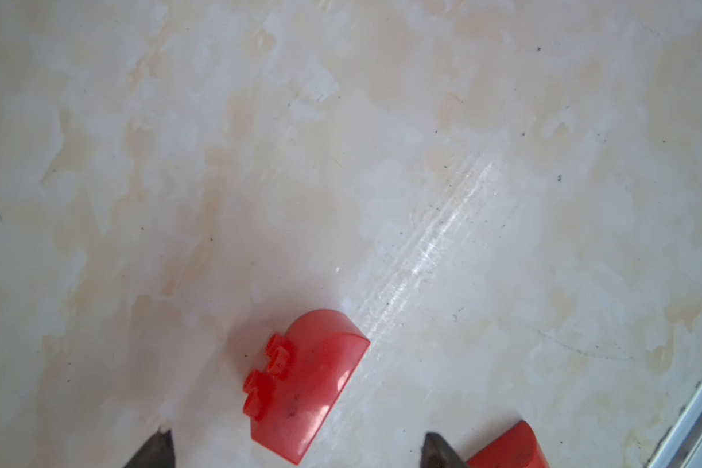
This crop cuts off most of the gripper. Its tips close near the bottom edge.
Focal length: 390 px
How far do the fingertips need to slide left or right to match up with the red sloped lego near (305, 386)?
right 0.4 cm
